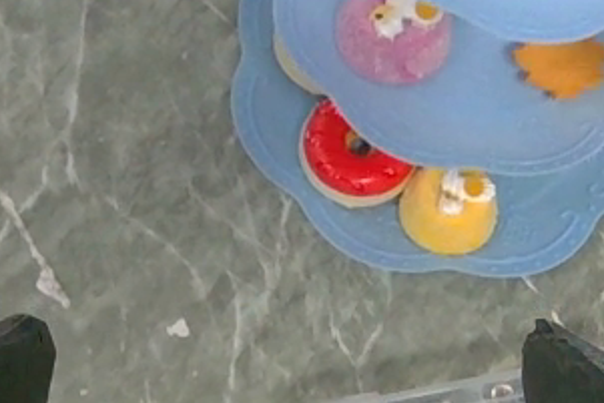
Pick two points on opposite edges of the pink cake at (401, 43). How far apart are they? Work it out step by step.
Real span ≈ 5.4 cm
Edge pixels: (341, 5), (438, 66)
Apparent span = √((438 − 341)² + (66 − 5)²) = 115 px
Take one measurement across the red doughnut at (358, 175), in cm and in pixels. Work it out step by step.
Real span ≈ 6.3 cm
Edge pixels: (303, 129), (389, 197)
Apparent span = √((389 − 303)² + (197 − 129)²) = 110 px
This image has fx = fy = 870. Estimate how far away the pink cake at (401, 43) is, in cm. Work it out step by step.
Distance from the camera = focal length × real span / apparent span = 870 × 5.4 / 115 = 40.9 cm
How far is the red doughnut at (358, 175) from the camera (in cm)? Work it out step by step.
Distance from the camera = focal length × real span / apparent span = 870 × 6.3 / 110 = 49.8 cm
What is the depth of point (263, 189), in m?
0.517
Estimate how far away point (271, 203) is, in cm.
51.6
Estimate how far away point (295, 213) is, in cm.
51.5
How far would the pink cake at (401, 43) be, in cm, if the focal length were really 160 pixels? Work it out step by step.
Distance from the camera = focal length × real span / apparent span = 160 × 5.4 / 115 = 7.5 cm
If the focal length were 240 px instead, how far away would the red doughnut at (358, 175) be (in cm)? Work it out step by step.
Distance from the camera = focal length × real span / apparent span = 240 × 6.3 / 110 = 13.7 cm
